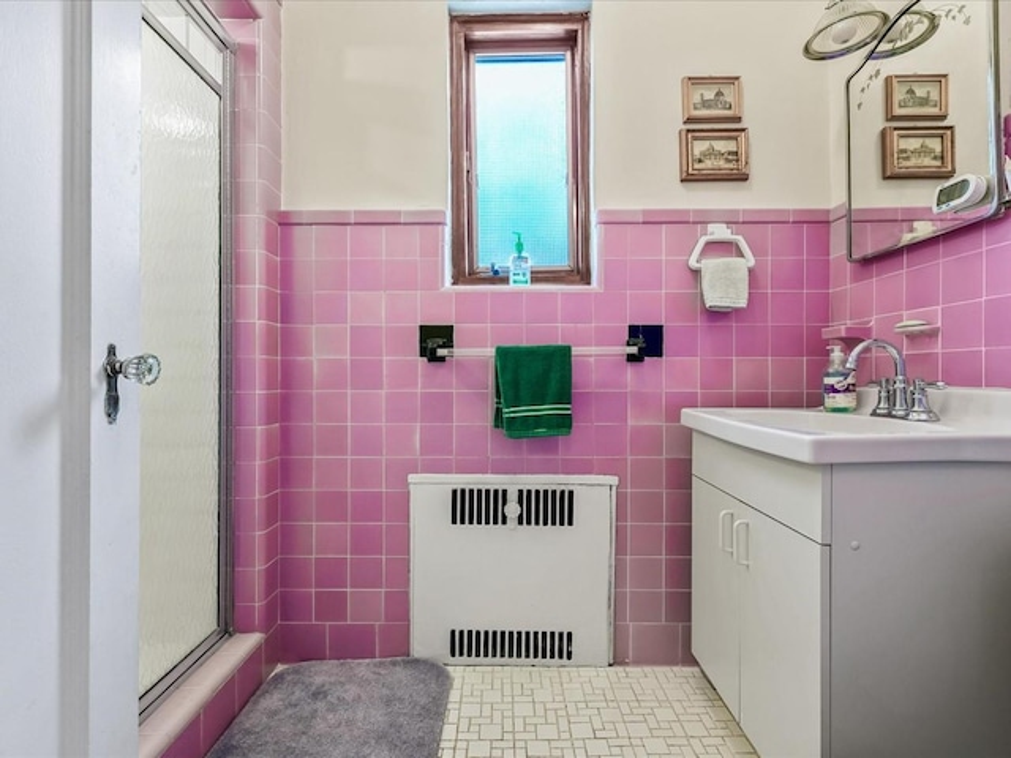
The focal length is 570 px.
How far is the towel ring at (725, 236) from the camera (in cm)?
172.9
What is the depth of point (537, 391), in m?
1.663
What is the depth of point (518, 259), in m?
1.821
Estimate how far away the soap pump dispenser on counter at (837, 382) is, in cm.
155.8
